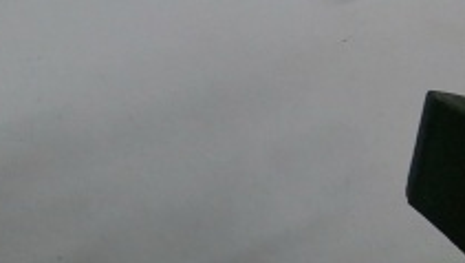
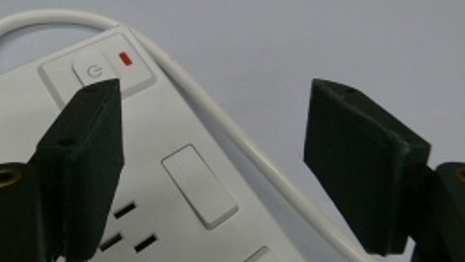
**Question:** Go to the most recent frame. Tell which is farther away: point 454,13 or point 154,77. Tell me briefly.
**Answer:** Point 454,13 is the farther one.

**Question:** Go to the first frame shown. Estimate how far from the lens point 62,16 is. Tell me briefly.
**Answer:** Roughly 15.7 cm.

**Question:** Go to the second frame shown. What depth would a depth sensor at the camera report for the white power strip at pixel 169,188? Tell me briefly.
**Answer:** It's 13.6 cm away.

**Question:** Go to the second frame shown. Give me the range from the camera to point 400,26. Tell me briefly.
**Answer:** Maybe 24.3 cm.

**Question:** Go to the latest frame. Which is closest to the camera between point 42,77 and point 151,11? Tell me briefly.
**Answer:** Point 42,77 is closer.

